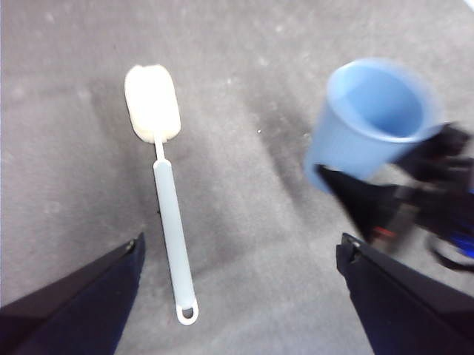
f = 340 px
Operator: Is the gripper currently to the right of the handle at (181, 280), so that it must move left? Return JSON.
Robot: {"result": true}
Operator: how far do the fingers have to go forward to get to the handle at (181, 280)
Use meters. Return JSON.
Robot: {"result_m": 0.150}
